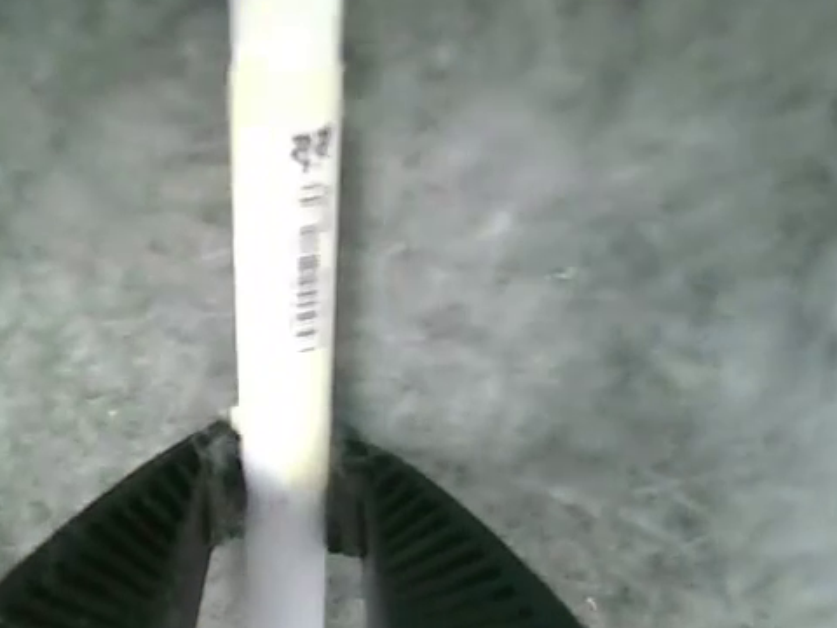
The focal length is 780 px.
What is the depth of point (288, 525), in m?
0.11
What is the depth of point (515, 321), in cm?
10.2
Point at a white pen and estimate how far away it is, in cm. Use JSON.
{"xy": [286, 166], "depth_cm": 8.3}
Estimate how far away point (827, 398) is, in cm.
10.5
